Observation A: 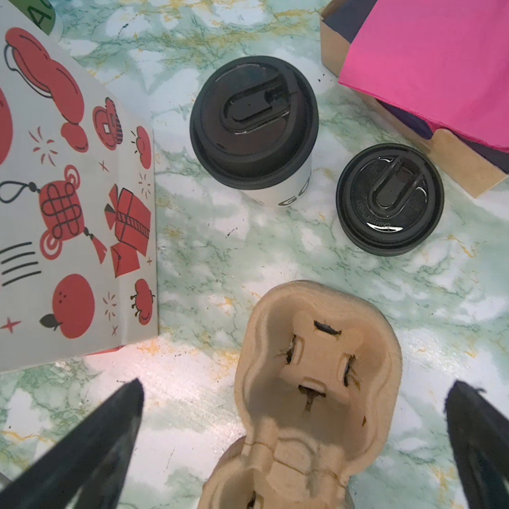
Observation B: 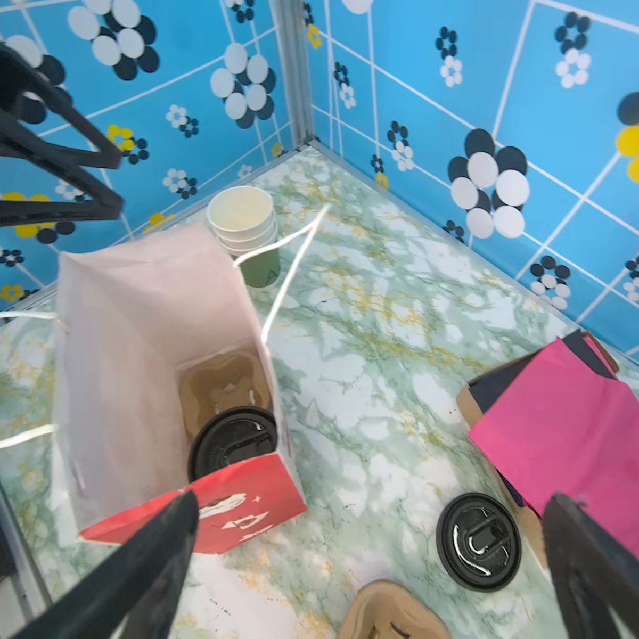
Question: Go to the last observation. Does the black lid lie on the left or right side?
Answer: right

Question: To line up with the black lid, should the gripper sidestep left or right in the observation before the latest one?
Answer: right

